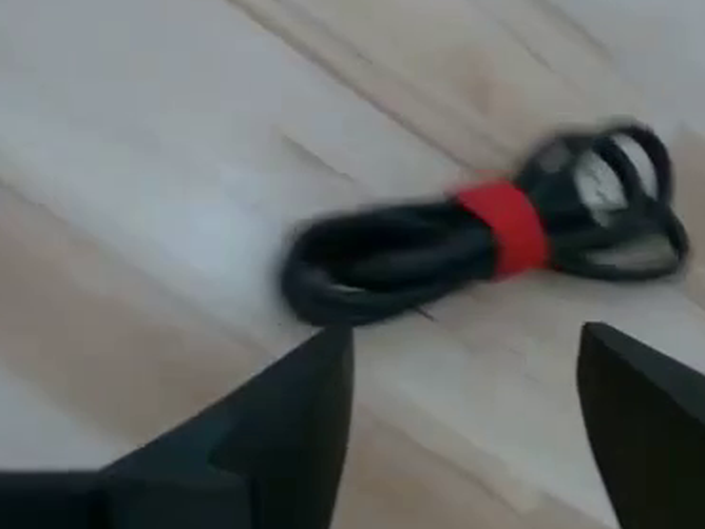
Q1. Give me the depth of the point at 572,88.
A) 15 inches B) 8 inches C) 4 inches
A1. B

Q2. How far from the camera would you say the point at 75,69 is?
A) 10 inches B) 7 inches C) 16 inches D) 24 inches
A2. B

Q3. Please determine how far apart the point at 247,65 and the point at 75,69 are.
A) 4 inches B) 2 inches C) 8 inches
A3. B

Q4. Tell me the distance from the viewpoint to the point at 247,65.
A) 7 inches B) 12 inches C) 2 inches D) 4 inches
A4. A

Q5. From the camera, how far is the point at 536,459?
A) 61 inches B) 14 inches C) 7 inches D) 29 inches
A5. C

